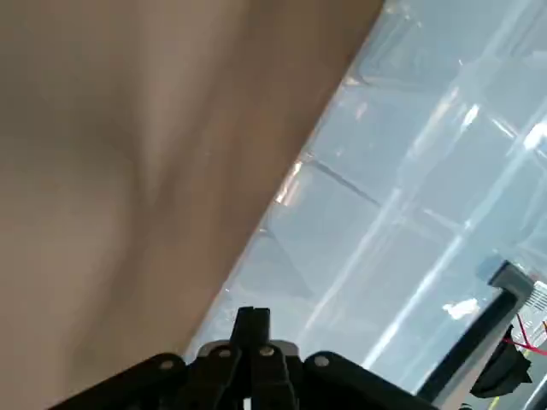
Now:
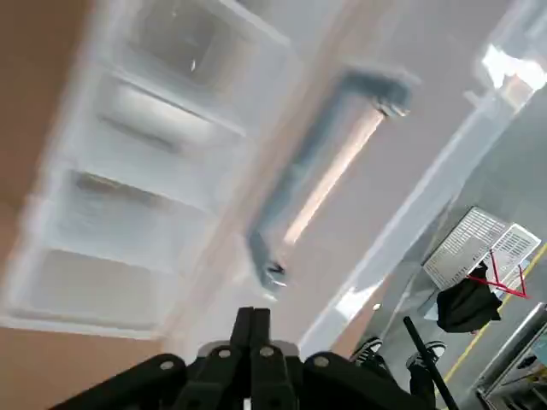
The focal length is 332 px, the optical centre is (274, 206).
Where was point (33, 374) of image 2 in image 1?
out of view
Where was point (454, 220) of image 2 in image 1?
hidden
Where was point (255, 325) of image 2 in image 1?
on the gripper
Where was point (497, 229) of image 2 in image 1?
hidden
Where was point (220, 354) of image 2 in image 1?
on the gripper
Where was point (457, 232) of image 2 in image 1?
hidden
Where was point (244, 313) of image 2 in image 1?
on the gripper
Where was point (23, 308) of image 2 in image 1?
out of view
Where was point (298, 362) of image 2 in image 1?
on the gripper
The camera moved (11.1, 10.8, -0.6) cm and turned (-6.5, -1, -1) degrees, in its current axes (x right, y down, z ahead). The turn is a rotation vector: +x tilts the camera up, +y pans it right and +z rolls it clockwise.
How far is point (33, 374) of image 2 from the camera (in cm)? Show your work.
Same point in image 1: out of view, so can't triangulate
Depth by eye ~ 36.6 cm
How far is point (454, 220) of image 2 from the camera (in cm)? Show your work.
Same point in image 1: hidden, so can't triangulate
Depth by eye ~ 149.7 cm
